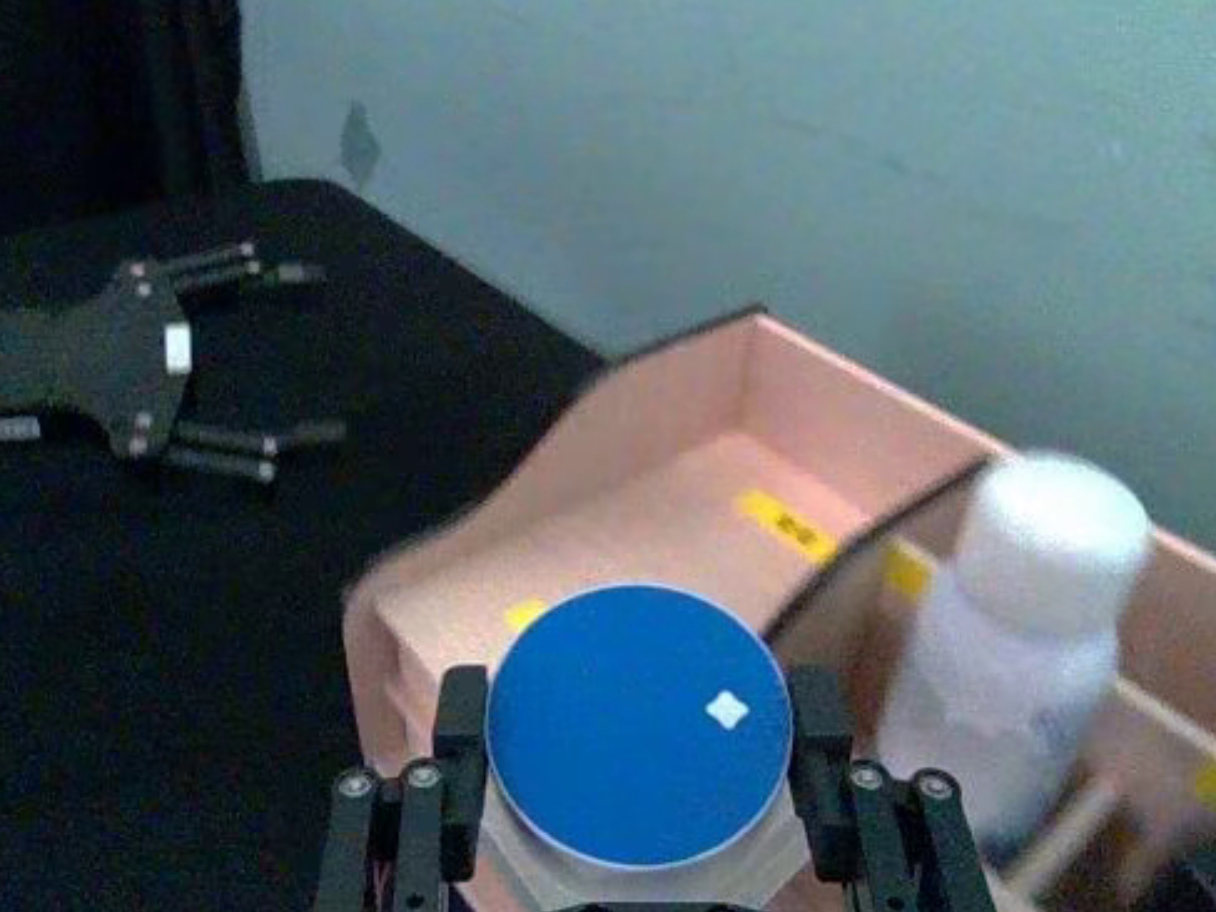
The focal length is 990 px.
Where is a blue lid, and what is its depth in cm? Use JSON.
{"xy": [639, 716], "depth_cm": 15.0}
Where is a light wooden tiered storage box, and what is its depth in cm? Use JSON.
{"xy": [738, 467], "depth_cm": 39.1}
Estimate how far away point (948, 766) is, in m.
0.231
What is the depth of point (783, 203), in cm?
47.6
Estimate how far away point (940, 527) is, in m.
0.309
